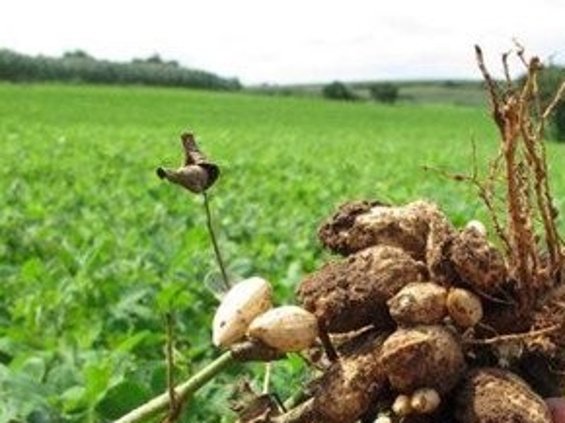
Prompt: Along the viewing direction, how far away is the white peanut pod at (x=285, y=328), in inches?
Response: 14.5 in

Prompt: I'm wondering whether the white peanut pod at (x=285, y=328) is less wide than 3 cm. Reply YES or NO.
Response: YES

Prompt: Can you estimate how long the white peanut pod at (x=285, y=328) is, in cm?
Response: 1.8 cm

